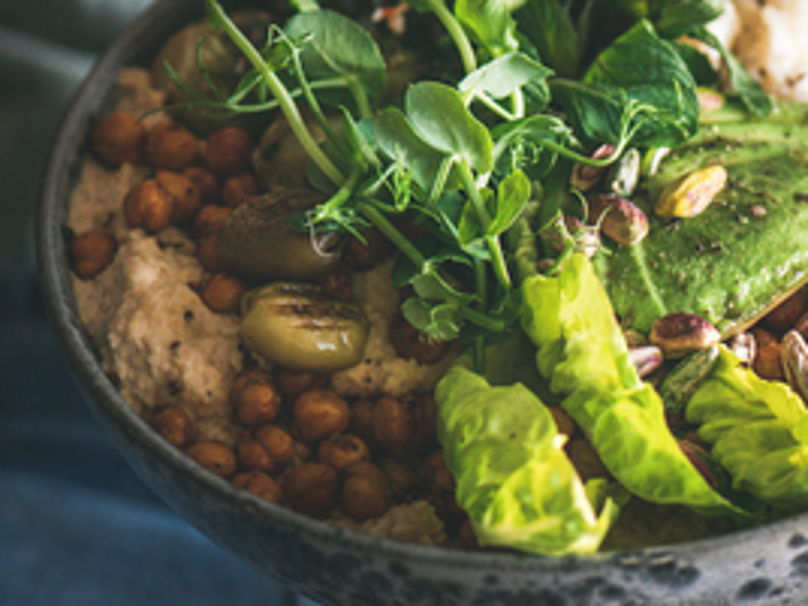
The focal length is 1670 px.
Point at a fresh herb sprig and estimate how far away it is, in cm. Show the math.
Position in the image: (483, 116)
Endpoints: (194, 104), (713, 37)
Apparent size = sqrt((713 - 194)**2 + (104 - 37)**2) = 523 px
Real size ~ 10.3 cm
Distance from the camera = focal length * real size / apparent size = 1670 * 10.3 / 523 = 32.9 cm
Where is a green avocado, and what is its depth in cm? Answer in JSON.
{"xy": [767, 212], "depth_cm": 33.6}
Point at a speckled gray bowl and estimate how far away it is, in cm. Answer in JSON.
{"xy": [716, 562], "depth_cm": 28.3}
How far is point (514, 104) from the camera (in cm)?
32.6
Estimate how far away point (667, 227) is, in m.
0.335
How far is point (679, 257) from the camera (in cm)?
33.0
